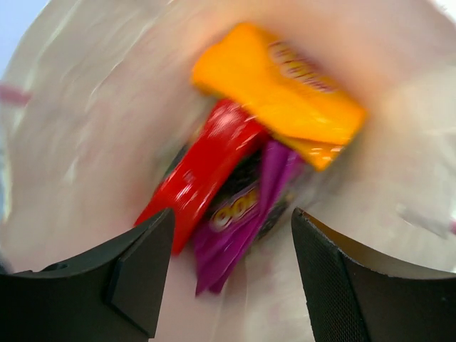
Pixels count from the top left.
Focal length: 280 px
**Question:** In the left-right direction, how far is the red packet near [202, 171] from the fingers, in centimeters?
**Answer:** 2.4 centimeters left

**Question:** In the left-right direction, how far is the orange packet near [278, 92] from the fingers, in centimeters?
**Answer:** 3.5 centimeters right

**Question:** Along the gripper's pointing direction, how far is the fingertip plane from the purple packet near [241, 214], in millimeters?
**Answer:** 51 millimeters

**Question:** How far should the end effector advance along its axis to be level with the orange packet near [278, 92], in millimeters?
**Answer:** 104 millimeters

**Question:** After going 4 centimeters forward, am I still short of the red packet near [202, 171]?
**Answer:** yes

